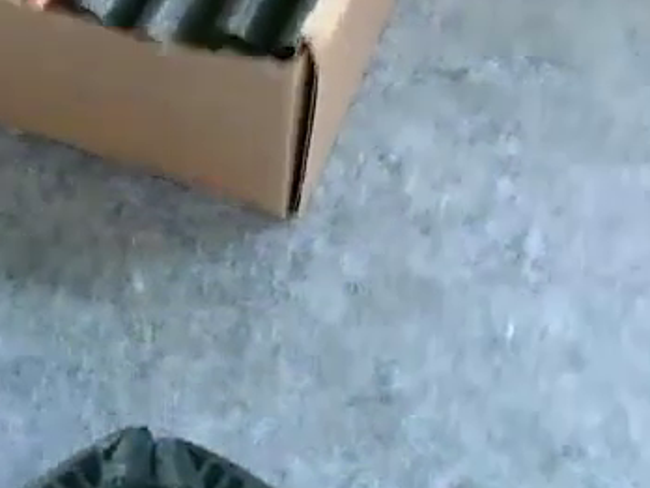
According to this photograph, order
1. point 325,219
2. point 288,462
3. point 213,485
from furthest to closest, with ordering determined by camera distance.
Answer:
point 325,219
point 288,462
point 213,485

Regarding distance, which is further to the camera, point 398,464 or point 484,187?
point 484,187

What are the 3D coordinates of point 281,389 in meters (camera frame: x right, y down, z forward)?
(-0.010, 0.034, 0.197)

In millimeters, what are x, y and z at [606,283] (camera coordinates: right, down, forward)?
(70, 10, 220)

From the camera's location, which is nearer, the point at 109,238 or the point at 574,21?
the point at 109,238

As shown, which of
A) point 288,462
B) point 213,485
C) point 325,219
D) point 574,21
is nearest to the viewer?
point 213,485

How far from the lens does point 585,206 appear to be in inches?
9.07

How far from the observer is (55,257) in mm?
208

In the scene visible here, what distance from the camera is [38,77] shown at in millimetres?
192

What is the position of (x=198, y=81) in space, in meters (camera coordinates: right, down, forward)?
(-0.027, -0.034, 0.180)

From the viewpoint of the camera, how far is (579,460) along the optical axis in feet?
0.648

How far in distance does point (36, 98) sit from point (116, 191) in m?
0.032

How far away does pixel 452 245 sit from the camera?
22.1 centimetres

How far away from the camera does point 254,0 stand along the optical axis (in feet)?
0.709

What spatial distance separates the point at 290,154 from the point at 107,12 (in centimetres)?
6.8

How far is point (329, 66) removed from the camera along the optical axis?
0.183 meters

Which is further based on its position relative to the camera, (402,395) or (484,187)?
(484,187)

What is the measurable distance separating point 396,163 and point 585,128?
0.054 metres

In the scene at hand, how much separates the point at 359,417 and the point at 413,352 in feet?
0.070

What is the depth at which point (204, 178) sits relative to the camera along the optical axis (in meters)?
0.215

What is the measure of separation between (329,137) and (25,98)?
0.076 meters

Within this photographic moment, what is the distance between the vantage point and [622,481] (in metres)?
0.197

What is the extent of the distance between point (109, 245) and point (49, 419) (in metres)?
0.047
